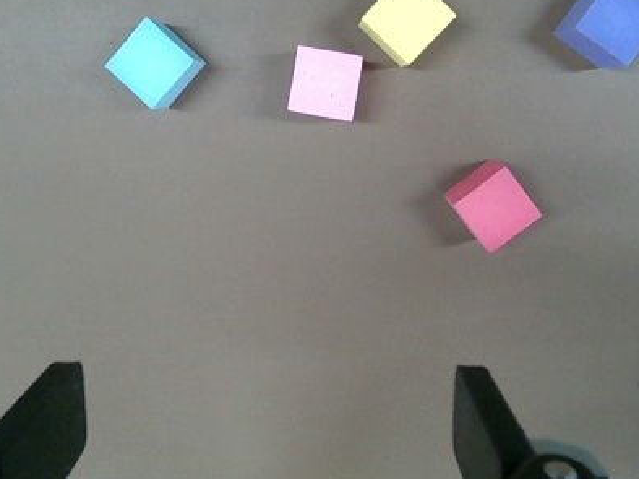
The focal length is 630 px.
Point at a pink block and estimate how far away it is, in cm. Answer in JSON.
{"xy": [326, 77], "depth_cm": 57.1}
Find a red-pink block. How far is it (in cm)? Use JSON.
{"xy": [488, 198], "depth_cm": 58.1}
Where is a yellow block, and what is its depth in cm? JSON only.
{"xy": [409, 15], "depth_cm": 56.0}
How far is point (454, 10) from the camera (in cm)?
62.0
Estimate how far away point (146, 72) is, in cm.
57.8
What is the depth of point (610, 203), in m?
0.64
